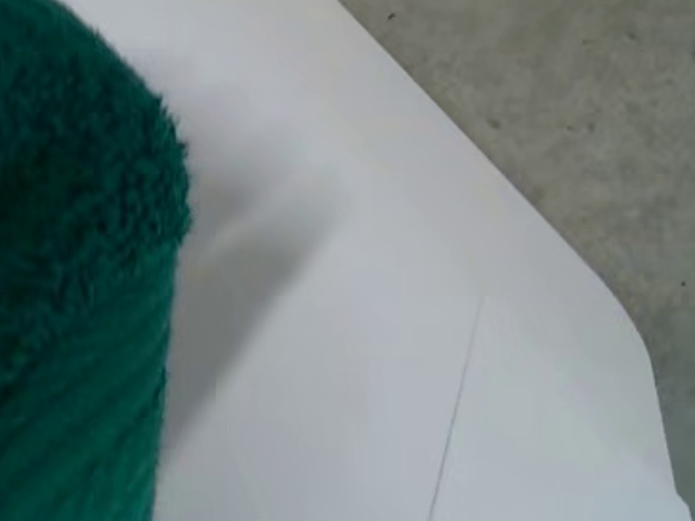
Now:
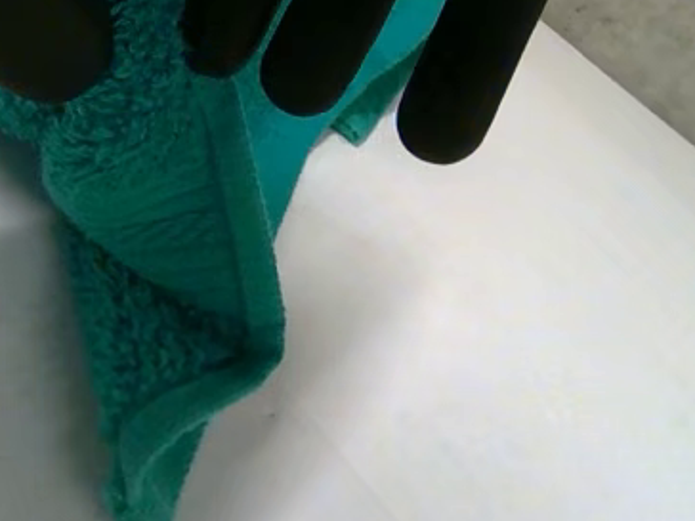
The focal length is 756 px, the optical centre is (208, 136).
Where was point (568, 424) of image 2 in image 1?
out of view
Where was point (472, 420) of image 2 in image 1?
out of view
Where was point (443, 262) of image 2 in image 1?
out of view
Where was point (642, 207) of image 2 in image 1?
out of view
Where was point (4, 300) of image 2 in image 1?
out of view
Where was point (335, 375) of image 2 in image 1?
out of view
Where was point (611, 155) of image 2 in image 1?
out of view
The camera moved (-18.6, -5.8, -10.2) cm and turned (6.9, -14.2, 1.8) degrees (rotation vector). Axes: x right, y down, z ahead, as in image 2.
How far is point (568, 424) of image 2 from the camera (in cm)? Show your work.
Same point in image 1: out of view, so can't triangulate
Estimated depth: about 22.3 cm
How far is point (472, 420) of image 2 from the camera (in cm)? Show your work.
Same point in image 1: out of view, so can't triangulate
Estimated depth: about 20.3 cm
